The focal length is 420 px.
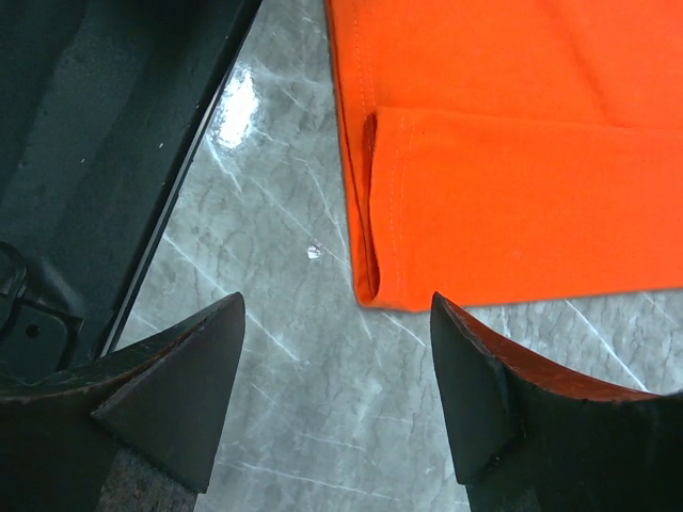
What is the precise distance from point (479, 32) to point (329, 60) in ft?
0.285

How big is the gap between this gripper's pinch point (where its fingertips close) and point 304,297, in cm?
7.2

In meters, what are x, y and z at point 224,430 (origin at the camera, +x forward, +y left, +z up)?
(0.213, 0.064, -0.090)

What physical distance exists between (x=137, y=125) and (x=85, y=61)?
3.7 cm

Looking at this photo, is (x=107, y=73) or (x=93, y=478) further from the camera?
(x=107, y=73)

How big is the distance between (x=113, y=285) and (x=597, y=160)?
0.271 m

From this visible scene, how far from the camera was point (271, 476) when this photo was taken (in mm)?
218

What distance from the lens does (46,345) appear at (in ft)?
0.631

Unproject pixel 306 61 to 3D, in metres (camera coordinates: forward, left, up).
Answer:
(0.217, 0.022, 0.100)

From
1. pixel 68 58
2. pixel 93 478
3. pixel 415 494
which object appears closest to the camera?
pixel 93 478

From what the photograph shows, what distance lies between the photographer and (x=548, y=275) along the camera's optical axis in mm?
240

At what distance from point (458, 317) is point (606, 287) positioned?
0.573ft

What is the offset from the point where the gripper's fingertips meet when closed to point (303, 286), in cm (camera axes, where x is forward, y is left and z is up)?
(6.9, 1.9, 0.2)

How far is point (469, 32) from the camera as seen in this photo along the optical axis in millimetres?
231

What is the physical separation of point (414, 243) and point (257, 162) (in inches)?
3.59

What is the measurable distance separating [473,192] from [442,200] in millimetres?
19

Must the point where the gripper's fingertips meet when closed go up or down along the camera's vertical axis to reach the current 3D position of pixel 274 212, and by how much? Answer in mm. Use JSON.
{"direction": "up", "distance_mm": 39}

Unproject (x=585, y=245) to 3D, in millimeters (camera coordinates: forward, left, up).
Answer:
(243, -137, 5)

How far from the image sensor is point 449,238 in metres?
0.227

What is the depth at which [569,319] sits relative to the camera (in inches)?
9.62

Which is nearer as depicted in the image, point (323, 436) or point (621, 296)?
point (323, 436)

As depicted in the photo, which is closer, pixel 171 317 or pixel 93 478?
pixel 93 478

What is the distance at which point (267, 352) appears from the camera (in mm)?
216

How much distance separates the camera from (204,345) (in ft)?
0.362

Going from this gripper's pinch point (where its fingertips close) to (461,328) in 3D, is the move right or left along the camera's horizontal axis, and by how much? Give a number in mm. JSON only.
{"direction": "right", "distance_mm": 35}

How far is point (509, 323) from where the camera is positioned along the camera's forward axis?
238mm

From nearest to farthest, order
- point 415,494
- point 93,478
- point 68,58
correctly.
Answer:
point 93,478 → point 68,58 → point 415,494
